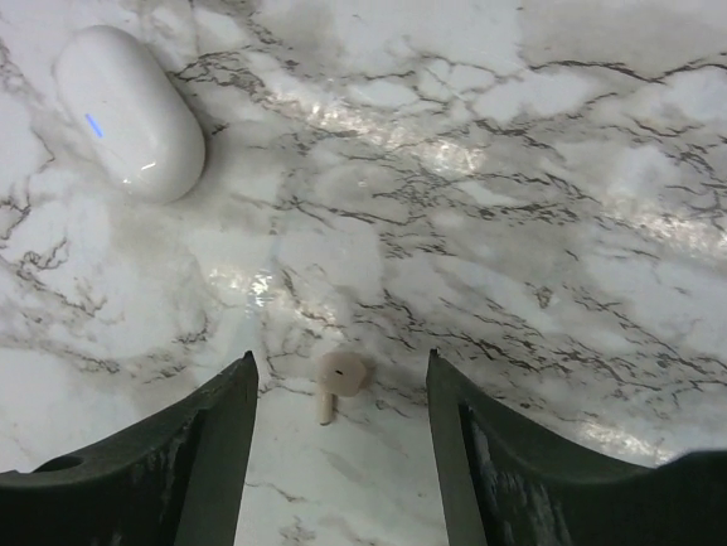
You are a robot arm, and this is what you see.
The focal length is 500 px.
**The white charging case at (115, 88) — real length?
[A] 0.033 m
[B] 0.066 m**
B

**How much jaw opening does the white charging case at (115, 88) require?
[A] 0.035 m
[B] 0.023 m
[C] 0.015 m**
A

